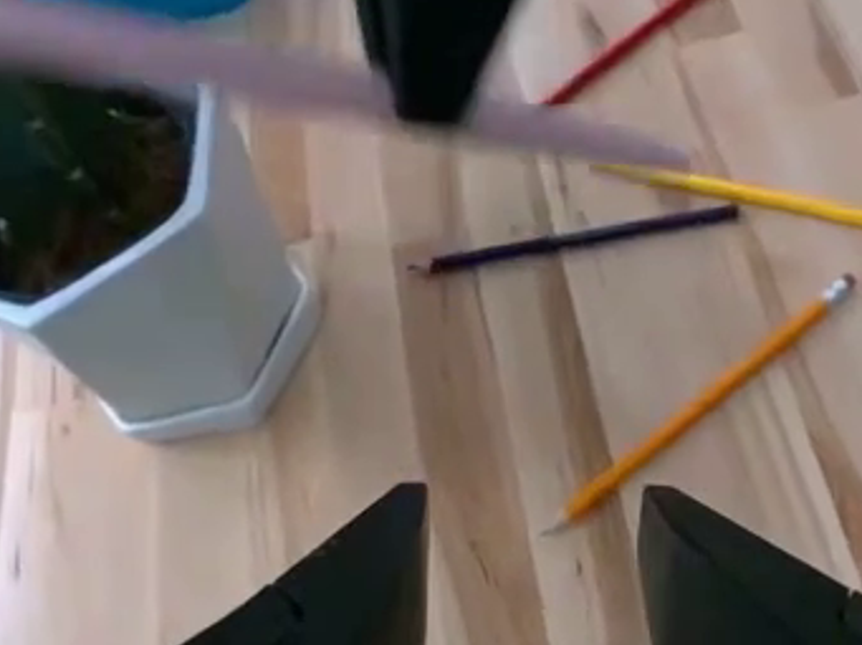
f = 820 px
Query: Distance, please: fingertips to the dark pencil at (544, 246).
Result: 33.9 centimetres
Query: left or right for the orange pencil at (807, 317)
Result: Right
Query: would 49 centimetres of forward travel leave the gripper short of the orange pencil at (807, 317)
Return a boolean.
Result: False
